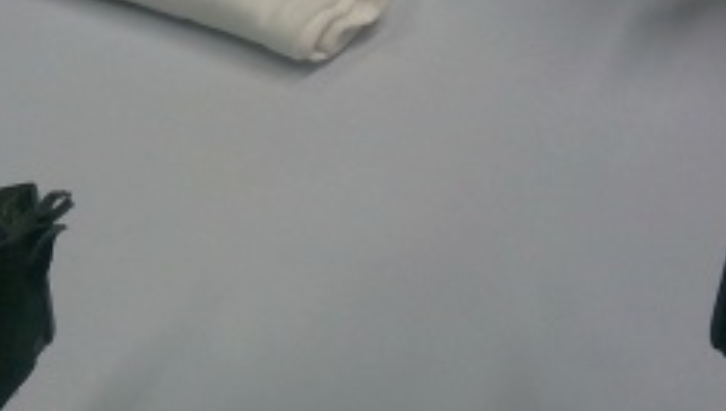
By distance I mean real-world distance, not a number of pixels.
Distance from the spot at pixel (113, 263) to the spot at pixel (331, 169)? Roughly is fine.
3 in
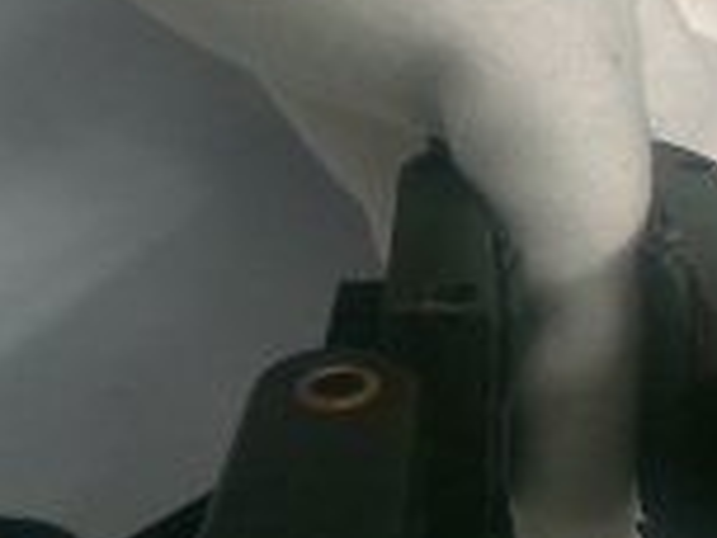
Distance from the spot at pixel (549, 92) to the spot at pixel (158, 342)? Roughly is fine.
3 in
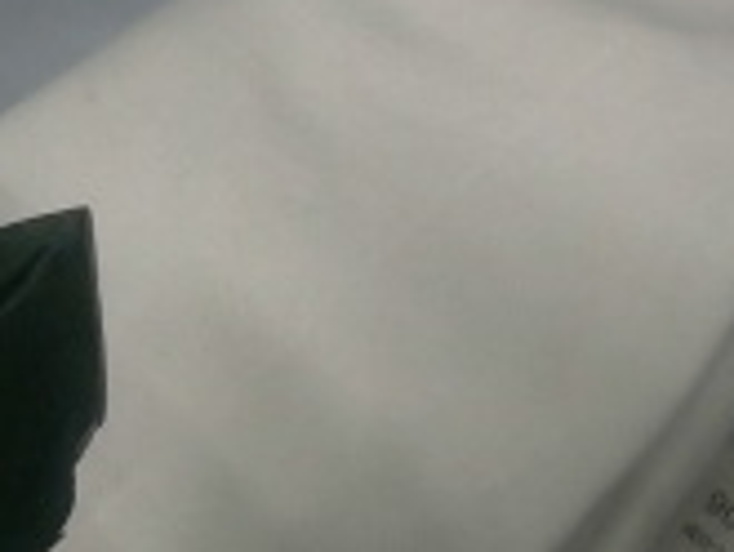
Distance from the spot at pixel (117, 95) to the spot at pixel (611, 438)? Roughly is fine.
4 in
